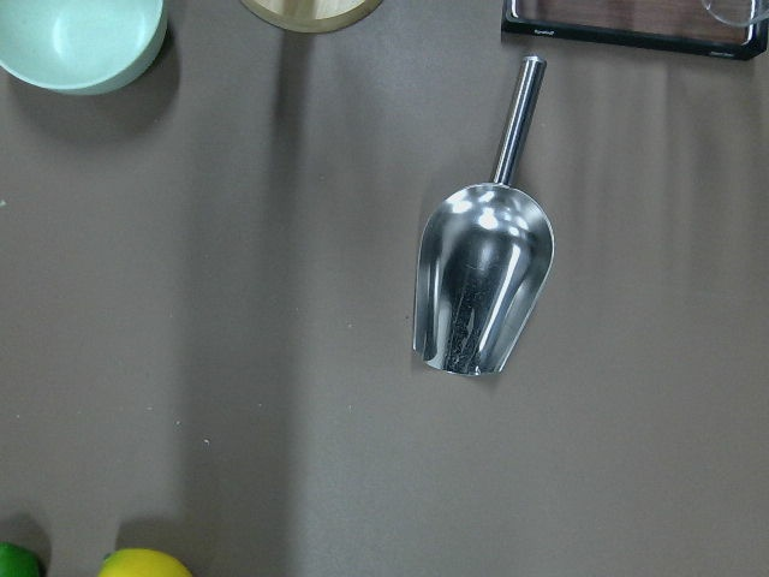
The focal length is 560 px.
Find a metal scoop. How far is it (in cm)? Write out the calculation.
Location: (486, 278)
Edge pixels: (449, 196), (553, 241)
Span in the image = √((553 - 449)² + (241 - 196)²) = 113 px
Physical span ≈ 8.4 cm
Depth = focal length · physical span / span in the image = 560 · 8.4 / 113 = 41.6 cm
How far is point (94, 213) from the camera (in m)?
0.440
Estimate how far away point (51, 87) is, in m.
0.398
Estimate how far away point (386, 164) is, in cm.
44.9
